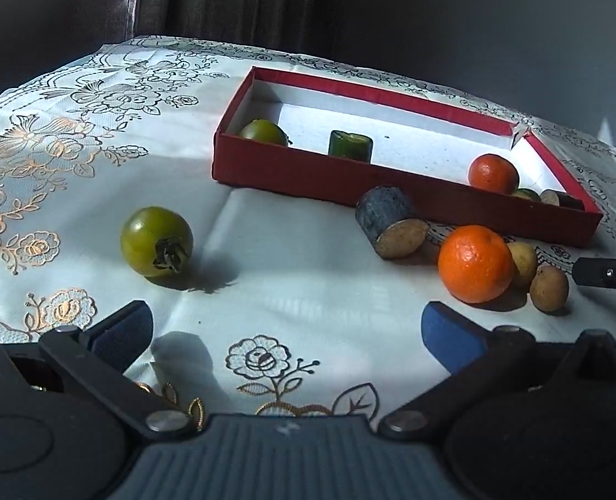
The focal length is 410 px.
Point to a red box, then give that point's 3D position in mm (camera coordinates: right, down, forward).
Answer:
[327,179], at (12, -44, 254)

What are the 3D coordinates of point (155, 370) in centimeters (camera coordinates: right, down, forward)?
(-5.7, 4.7, 14.3)

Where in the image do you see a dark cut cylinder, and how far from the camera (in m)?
(390,222), 0.215 m

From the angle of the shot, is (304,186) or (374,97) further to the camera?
(374,97)

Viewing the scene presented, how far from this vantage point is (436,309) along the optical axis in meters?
0.130

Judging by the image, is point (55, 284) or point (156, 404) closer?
point (156, 404)

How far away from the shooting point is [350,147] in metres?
0.274

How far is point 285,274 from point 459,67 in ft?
4.056

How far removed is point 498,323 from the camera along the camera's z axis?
0.671 ft

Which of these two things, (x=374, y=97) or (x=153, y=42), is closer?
(x=374, y=97)

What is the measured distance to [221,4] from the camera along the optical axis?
0.740 meters

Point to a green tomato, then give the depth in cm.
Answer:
(263, 130), 26.1 cm

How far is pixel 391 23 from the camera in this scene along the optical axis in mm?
1179

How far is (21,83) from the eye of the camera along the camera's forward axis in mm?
589

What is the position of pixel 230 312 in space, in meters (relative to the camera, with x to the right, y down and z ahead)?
(-0.034, 0.028, 0.177)

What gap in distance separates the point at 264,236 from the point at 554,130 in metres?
0.659

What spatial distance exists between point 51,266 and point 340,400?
145 mm

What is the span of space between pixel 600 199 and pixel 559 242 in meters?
0.199

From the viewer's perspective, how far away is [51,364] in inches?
3.07

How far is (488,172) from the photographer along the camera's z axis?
0.997 ft
